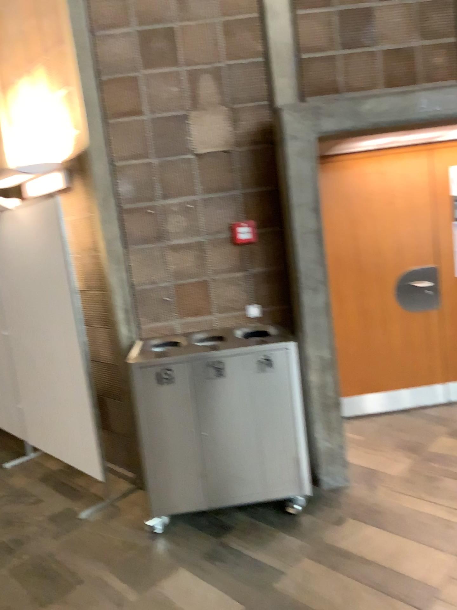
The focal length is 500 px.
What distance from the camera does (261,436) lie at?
277 centimetres

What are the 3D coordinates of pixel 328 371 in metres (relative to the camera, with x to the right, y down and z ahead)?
(0.61, 0.44, 3.03)

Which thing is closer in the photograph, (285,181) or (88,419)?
(285,181)

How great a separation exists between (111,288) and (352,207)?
198cm

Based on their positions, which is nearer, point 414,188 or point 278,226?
point 278,226

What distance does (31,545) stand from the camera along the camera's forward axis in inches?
110

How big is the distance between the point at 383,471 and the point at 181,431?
1317mm

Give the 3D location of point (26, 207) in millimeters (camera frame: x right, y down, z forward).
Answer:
(-1260, -569, 3148)

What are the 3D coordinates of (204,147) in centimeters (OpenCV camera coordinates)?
(-14, -93, 311)

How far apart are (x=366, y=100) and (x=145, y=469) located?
7.83ft

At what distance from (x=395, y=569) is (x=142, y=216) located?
233 centimetres

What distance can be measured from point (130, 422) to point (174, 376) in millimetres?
688

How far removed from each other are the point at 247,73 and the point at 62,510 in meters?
2.92

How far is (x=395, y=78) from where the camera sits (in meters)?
3.13

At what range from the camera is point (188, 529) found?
2.75m

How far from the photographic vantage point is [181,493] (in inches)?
110

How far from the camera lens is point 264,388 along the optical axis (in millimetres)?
2721

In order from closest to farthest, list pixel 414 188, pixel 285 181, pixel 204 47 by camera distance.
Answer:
pixel 285 181 < pixel 204 47 < pixel 414 188

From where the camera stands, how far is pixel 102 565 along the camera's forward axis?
2.55 metres

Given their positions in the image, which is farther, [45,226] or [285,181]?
[45,226]

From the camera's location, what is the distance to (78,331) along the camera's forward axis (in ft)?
10.3

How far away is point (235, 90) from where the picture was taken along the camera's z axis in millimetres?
3084

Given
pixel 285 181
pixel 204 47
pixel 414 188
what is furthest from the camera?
pixel 414 188
